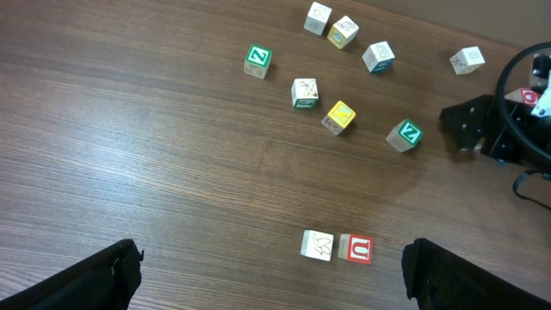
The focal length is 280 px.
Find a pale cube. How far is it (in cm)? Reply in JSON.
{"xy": [316, 249], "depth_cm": 32.7}
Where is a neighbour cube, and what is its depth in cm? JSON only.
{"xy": [259, 56], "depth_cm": 38.3}
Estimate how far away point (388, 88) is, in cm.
43.2
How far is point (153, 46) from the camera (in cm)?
40.1
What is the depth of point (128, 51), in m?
0.394
